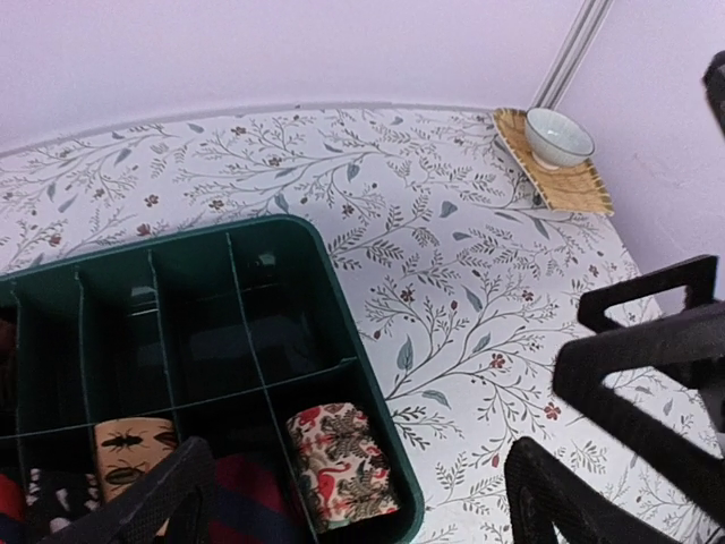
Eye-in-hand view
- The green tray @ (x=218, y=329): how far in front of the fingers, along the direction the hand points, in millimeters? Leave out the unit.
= 191
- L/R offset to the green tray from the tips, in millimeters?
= left 119
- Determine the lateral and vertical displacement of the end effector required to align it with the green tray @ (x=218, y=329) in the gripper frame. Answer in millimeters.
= left 119; down 92
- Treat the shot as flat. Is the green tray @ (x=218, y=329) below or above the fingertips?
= above
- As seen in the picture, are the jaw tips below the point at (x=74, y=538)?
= no
